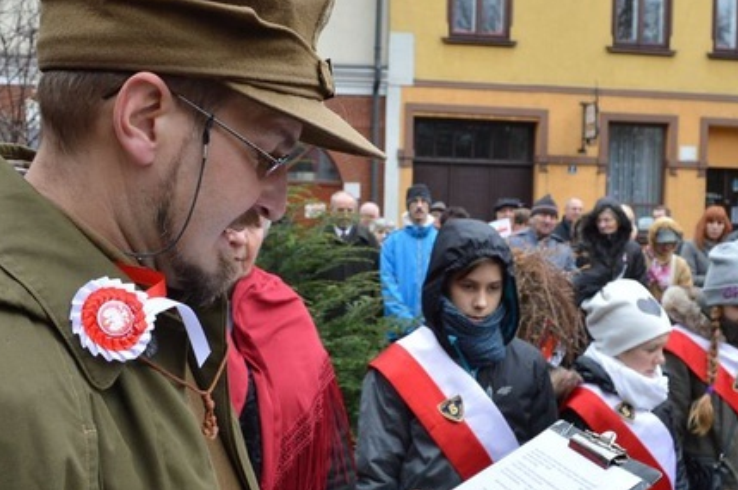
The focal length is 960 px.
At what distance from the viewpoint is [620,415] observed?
351 centimetres

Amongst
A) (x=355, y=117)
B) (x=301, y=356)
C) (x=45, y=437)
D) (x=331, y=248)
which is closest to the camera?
(x=45, y=437)

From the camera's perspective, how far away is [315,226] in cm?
504

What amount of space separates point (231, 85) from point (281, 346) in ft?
7.02

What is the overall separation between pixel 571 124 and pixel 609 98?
90 centimetres

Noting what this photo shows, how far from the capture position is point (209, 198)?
1.36 m

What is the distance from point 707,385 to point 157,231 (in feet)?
9.82

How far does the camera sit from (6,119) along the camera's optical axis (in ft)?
17.8

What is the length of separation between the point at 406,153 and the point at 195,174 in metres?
16.4

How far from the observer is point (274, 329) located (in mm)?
3393

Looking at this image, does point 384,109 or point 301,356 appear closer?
point 301,356

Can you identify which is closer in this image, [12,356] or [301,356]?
[12,356]

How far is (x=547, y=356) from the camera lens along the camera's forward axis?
5427 millimetres

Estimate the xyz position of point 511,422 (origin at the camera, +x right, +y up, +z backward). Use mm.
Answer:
(532, -660, -3553)

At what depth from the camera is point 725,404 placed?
12.3 feet

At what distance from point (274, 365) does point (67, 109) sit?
209 cm

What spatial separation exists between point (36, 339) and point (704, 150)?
18.6 meters

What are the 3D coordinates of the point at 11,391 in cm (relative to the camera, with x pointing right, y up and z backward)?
(-36, -15, -99)

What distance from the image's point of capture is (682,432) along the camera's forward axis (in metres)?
3.70

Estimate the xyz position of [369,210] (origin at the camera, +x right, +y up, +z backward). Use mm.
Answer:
(4, 395, -11209)

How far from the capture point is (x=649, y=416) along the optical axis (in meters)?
3.51

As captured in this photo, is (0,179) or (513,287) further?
(513,287)

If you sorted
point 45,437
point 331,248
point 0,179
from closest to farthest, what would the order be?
point 45,437, point 0,179, point 331,248
